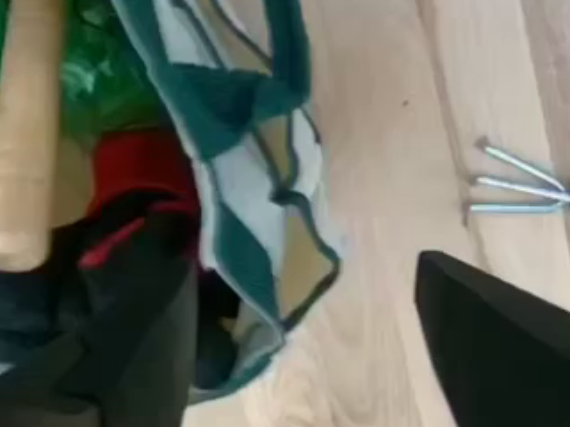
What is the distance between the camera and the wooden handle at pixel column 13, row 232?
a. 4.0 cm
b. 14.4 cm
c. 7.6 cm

b. 14.4 cm

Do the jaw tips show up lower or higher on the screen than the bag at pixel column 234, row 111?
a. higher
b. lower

b. lower

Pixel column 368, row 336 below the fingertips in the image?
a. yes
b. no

a. yes

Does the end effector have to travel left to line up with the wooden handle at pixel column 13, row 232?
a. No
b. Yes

b. Yes

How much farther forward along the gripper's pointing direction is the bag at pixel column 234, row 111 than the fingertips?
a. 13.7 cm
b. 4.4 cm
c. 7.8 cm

b. 4.4 cm

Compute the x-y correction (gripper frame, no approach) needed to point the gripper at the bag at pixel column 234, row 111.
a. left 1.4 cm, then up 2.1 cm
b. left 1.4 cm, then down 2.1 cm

a. left 1.4 cm, then up 2.1 cm

